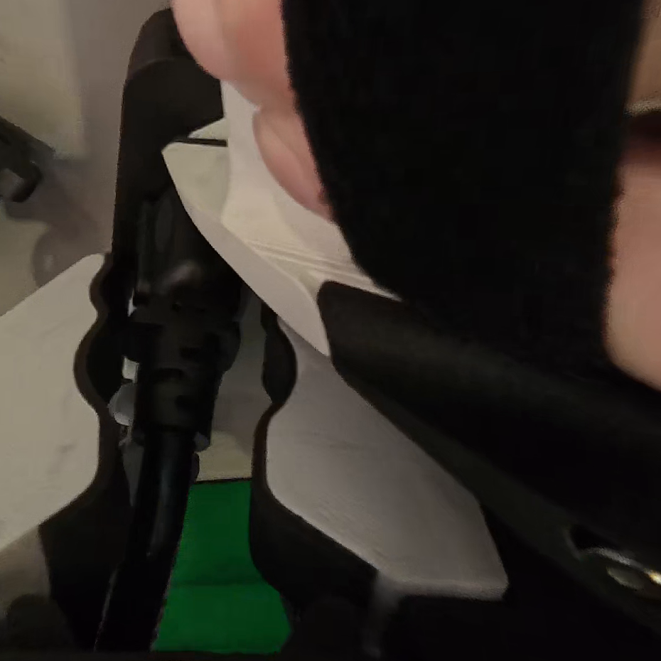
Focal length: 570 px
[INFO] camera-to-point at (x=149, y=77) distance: 10.3 centimeters
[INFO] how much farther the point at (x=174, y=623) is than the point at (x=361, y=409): 15.2 centimeters
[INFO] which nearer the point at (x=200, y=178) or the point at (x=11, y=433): The point at (x=11, y=433)
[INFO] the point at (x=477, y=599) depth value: 6.9 centimeters
